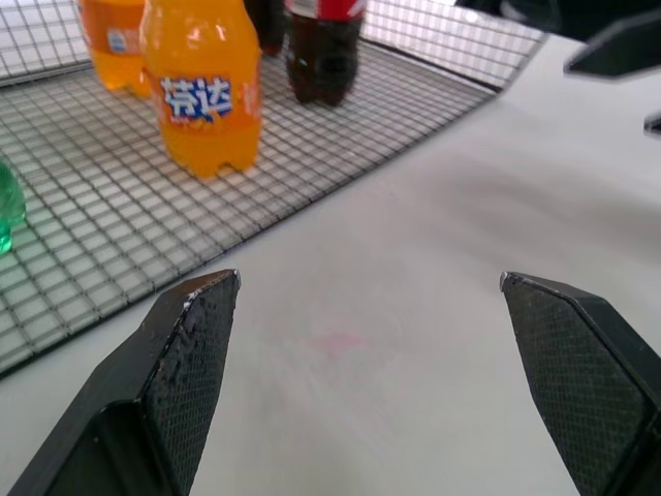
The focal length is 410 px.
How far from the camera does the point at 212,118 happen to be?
224mm

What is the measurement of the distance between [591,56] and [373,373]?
0.20 metres

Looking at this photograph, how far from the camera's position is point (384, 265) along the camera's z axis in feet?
0.70

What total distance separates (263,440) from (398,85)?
0.34 m

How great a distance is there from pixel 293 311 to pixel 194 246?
6.7 centimetres

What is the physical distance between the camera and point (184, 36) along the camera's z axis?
0.648 ft

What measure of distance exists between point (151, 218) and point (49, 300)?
66 mm

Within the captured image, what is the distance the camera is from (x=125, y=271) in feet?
0.65

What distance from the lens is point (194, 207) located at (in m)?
0.24

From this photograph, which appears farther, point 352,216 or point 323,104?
point 323,104

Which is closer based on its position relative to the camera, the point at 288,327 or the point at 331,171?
the point at 288,327

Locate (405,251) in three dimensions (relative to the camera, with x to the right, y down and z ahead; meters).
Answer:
(0.041, 0.001, 0.222)

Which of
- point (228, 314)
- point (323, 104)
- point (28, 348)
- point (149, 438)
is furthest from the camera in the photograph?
point (323, 104)

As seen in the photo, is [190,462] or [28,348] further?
[28,348]

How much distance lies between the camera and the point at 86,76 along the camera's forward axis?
0.34 metres

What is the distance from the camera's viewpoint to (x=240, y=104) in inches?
8.92

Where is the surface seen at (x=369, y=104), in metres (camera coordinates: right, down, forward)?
(0.033, -0.125, 0.352)

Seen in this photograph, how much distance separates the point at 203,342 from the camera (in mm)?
79

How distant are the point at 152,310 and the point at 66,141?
0.26 metres

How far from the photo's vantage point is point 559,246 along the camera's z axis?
23.5 centimetres

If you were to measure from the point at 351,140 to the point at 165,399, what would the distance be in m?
0.27

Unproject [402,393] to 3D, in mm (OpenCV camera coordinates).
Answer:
(29, 57, 162)

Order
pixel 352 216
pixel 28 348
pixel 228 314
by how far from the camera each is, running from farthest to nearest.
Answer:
pixel 352 216 > pixel 28 348 > pixel 228 314
